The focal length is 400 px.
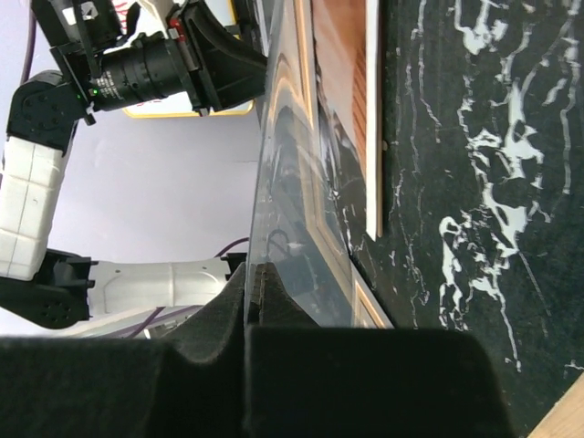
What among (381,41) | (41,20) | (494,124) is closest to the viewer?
(494,124)

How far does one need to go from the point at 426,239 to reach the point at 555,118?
0.429 feet

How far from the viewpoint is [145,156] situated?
790 millimetres

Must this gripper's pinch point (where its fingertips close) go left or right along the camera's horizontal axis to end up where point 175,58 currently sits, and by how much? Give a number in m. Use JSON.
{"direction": "left", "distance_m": 0.096}

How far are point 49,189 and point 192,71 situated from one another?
20.6cm

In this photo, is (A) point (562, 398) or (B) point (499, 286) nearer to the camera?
(A) point (562, 398)

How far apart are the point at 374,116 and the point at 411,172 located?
0.047 meters

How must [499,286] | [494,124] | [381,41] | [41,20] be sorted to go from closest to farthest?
[494,124] < [499,286] < [381,41] < [41,20]

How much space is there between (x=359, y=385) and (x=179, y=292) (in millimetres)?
556

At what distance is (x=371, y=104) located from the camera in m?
0.272

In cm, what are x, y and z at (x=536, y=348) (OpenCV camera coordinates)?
(11.9, 6.3, 19.6)

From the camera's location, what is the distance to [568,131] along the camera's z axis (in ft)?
0.478

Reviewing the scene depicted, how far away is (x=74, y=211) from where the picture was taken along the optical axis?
2.622ft

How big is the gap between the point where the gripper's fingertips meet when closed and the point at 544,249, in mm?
125

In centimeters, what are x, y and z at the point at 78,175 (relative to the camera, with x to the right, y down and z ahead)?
(-42.5, -8.6, 76.9)

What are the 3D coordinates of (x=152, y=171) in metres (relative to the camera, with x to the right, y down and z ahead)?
(-0.289, -0.099, 0.809)

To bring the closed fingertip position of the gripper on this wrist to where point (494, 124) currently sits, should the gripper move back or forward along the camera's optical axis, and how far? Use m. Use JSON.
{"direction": "forward", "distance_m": 0.031}

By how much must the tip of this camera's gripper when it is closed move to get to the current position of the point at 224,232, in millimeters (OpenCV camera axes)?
(-149, 12, 790)

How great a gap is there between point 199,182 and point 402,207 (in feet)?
2.089

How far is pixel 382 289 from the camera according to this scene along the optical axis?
0.377 m

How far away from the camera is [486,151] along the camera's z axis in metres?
0.189

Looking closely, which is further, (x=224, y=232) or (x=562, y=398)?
(x=224, y=232)

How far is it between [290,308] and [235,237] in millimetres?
875

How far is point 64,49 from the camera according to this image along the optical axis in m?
0.368

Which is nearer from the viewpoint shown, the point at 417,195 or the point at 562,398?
the point at 562,398

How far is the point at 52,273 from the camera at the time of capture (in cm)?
49.6

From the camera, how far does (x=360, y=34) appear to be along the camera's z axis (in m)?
0.261
